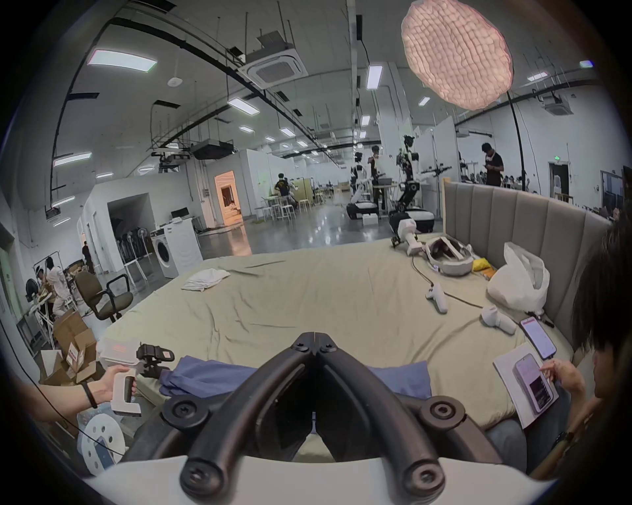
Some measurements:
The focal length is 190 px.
What's the distance from my viewpoint to the surface at <273, 337>? Answer in a sentence.
Answer:
Measured from the camera, the surface at <273, 337> is 528 millimeters away.
Range to the surface at <421, 289>? Use a full sentence.
Answer:
The camera's distance to the surface at <421, 289> comes out to 628 millimeters.
The surface at <197, 176> is how far from the camera? Tell me briefly.
Answer:
The surface at <197, 176> sits 6689 millimeters from the camera.
Q: distance between the surface at <461, 136> and the surface at <356, 262>? Answer in a sentence.
Answer:
The distance of the surface at <461, 136> from the surface at <356, 262> is about 11337 millimeters.
How far is the surface at <421, 289> away from the surface at <273, 337>? Answer in a sentence.
Answer:
The surface at <421, 289> and the surface at <273, 337> are 556 millimeters apart.
Which one is more in the foreground, the surface at <432, 257> or the surface at <233, 101>? Answer in a sentence.
Answer:
Comparing the surface at <432, 257> with the surface at <233, 101>, the nearer to the camera is the surface at <432, 257>.
how far is it the surface at <233, 101> to the surface at <432, 257>
Answer in a sentence.
Answer:
Going straight from the surface at <233, 101> to the surface at <432, 257> covers 5018 millimeters.
Can you tell how far the surface at <461, 136> is from the camera? Tell me briefly.
Answer:
The depth at the surface at <461, 136> is 6644 millimeters.
